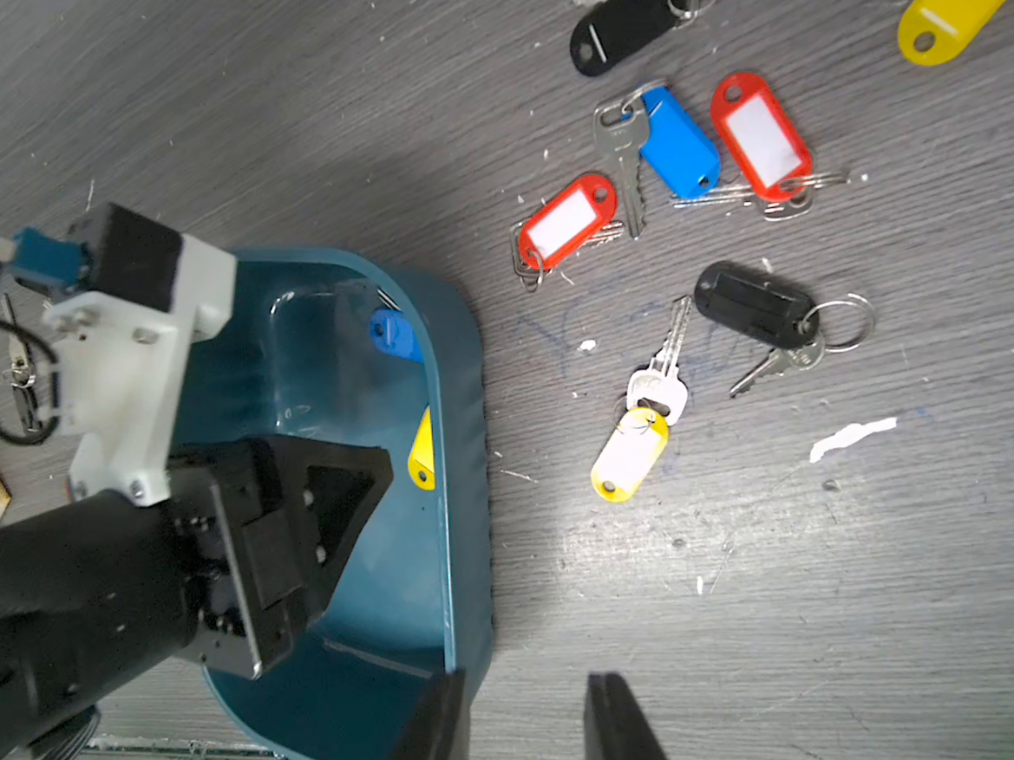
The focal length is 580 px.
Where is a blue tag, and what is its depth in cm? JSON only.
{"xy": [680, 149], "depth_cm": 23.1}
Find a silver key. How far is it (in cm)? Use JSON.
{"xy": [622, 123], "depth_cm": 23.9}
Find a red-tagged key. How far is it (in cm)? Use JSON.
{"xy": [772, 156], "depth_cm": 22.0}
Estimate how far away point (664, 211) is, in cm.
24.5
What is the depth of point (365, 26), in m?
0.28
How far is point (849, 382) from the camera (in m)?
0.23
